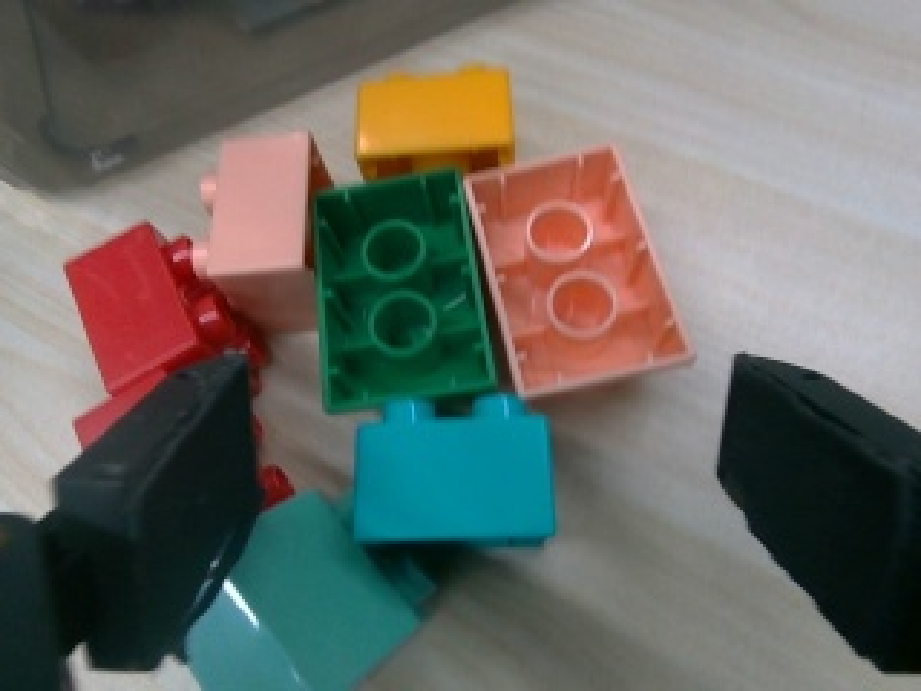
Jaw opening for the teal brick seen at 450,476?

1.9 centimetres

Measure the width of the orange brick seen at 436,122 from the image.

2.0 centimetres

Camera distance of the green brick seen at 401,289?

12.5 centimetres

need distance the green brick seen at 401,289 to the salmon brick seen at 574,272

3.4 centimetres

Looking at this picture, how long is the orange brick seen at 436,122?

3.2 centimetres

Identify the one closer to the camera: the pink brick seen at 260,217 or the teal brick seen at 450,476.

the teal brick

